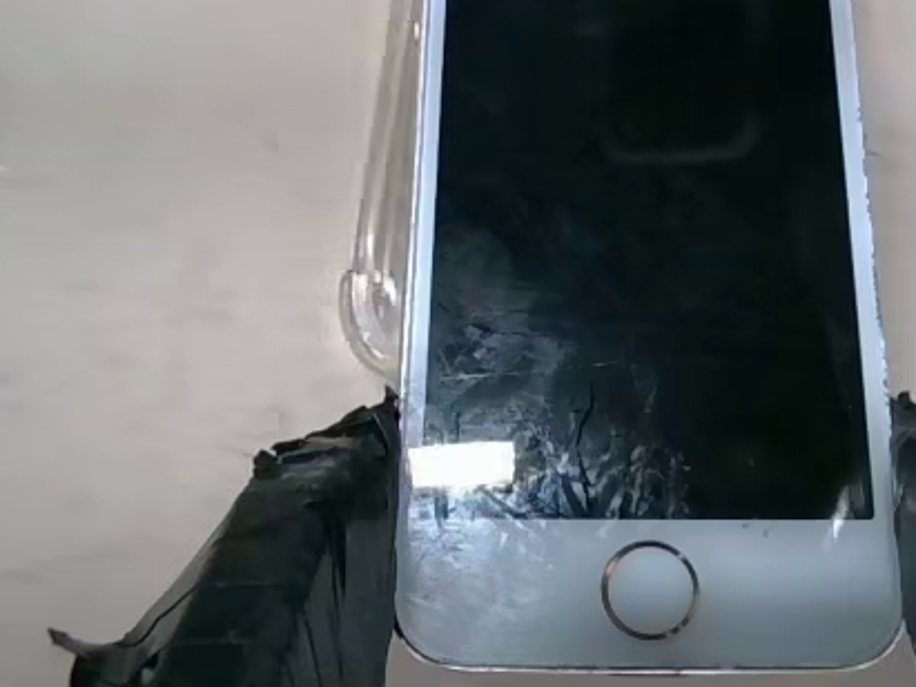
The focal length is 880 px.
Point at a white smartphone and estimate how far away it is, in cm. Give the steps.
Location: (645, 366)
Opposite edges: (411, 256), (870, 256)
Apparent size = 870 − 411 = 459 px
Actual size ≈ 5.4 cm
Distance = focal length × actual size / apparent size = 880 × 5.4 / 459 = 10.4 cm
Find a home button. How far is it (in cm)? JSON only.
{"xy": [649, 578], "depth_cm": 9.2}
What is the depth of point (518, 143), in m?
0.107
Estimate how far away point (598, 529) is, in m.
0.095
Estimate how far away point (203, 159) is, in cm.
11.5
